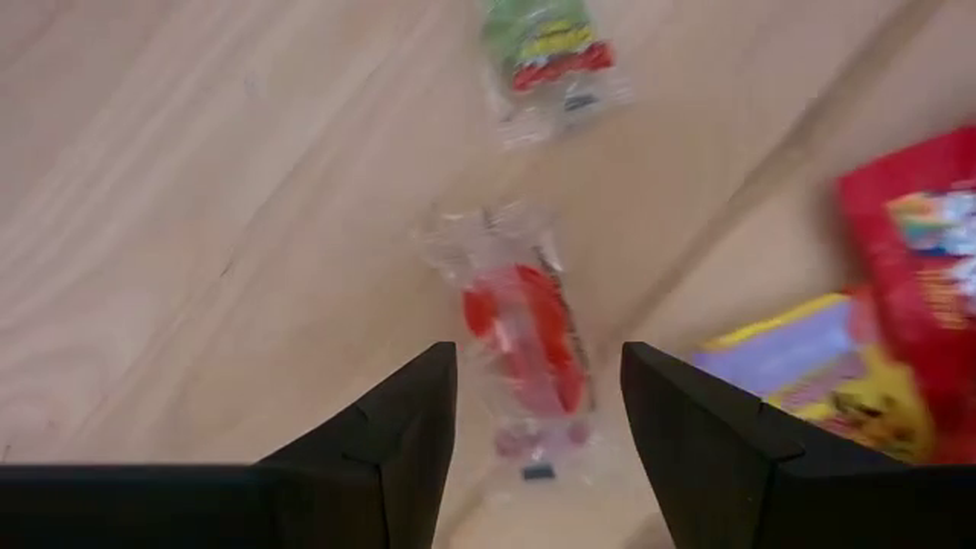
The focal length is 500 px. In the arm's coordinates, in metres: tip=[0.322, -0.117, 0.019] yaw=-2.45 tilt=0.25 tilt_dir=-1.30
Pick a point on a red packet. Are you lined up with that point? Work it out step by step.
Red packet: pixel (909, 192)
Spot straight below the gripper: (522, 341)
Gap right in the picture ~ 0.097 m
Gap up in the picture ~ 0.038 m
Picture right, in the arm's axes = (cos(yaw), sin(yaw)) = (cos(-2.45), sin(-2.45)) = (-0.770, -0.638)
Picture up, in the arm's axes = (-sin(yaw), cos(yaw)) = (0.638, -0.770)
Move = gap right * picture right + gap up * picture up = 0.097 * (-0.770, -0.638) + 0.038 * (0.638, -0.770) = (-0.050, -0.091) m
Target = tip + move = (0.322, -0.117) + (-0.050, -0.091) = (0.272, -0.208) m
Length of the move = sqrt((-0.050)**2 + (-0.091)**2) = 0.104 m
Lined up (within 0.02 m)? 0.104 >= 0.02, so no
